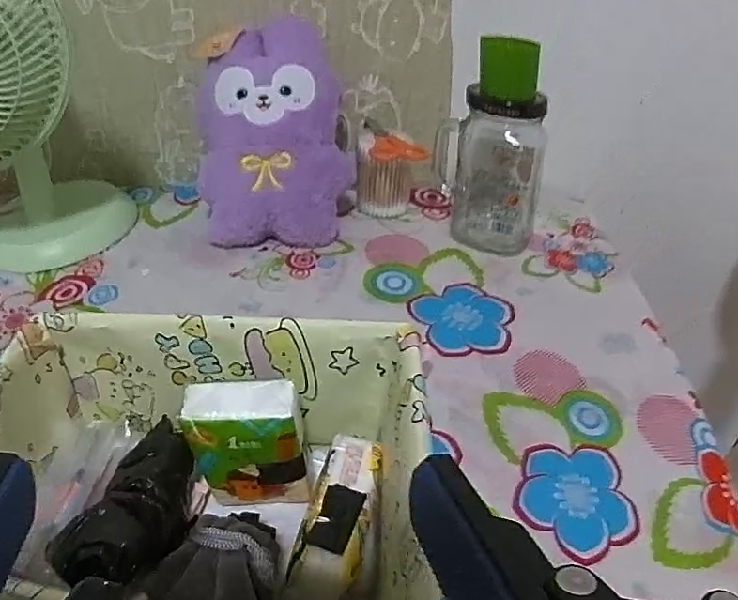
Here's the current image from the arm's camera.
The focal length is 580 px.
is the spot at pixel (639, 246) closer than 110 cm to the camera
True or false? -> True.
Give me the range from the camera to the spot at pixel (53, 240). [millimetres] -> Approx. 479 mm.
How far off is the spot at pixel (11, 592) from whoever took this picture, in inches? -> Approx. 5.6 in.
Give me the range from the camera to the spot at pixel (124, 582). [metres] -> Approx. 0.201 m.
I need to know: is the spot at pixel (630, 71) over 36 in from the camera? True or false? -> False.
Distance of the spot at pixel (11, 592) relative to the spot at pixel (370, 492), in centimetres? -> Approx. 15.2 cm.
